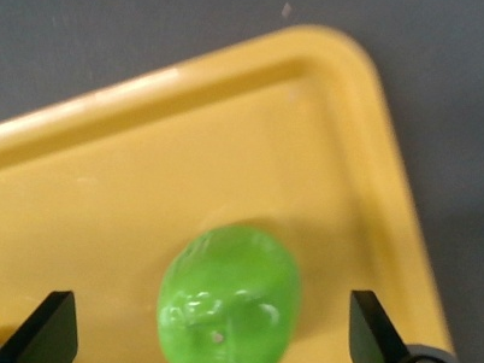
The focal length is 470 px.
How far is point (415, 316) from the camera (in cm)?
23.7
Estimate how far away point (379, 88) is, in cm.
25.2
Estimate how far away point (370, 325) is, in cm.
12.6
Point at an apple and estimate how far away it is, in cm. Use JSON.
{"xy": [229, 303], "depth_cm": 20.1}
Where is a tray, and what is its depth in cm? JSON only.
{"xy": [146, 153], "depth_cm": 26.9}
